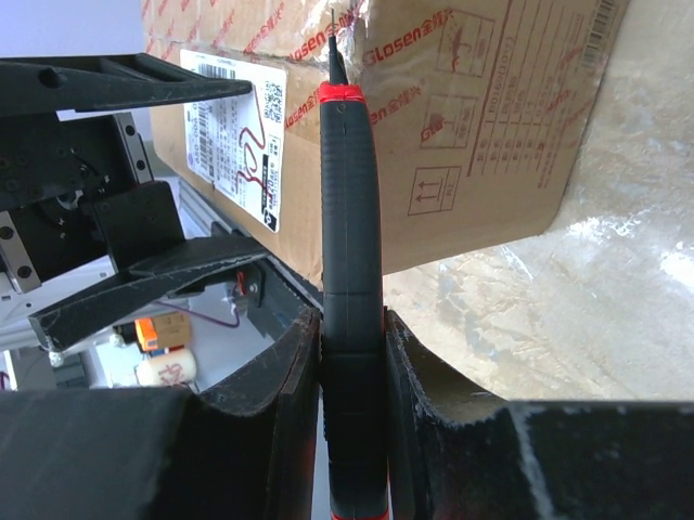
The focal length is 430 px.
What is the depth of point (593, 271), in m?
0.28
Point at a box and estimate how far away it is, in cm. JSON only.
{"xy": [480, 87], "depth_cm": 18.4}
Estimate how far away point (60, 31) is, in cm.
66.4
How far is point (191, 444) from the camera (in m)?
0.04
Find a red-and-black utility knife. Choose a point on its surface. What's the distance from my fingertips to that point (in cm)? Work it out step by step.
Where the fingertips would meet: at (351, 318), depth ≈ 14.9 cm
Red-and-black utility knife: at (352, 363), depth ≈ 11.5 cm
Forward = object depth - fingertip depth = 11.5 - 14.9 = -3.4 cm
Right of the fingertips ≈ 0.1 cm
Down from the fingertips ≈ 0.8 cm
Straight-line distance = √(forward² + right² + down²) = √((-3.4)² + 0.1² + 0.8²) = 3.5 cm
